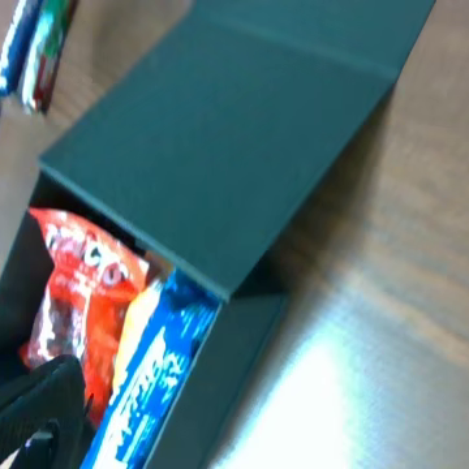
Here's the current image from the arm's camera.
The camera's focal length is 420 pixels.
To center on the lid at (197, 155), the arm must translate left.
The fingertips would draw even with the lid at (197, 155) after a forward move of 0.211 m.
